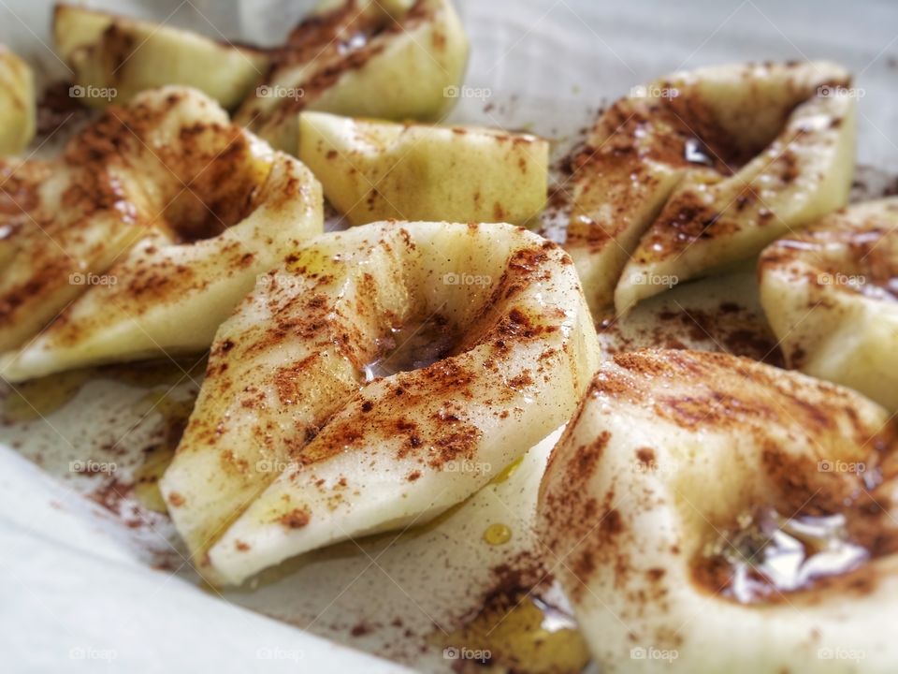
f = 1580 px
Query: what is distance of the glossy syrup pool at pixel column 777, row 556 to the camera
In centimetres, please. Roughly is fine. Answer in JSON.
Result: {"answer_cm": 21}
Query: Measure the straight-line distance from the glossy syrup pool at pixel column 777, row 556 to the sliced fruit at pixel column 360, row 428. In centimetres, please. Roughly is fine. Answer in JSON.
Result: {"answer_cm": 6}
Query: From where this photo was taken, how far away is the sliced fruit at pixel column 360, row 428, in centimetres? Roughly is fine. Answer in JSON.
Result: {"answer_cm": 23}
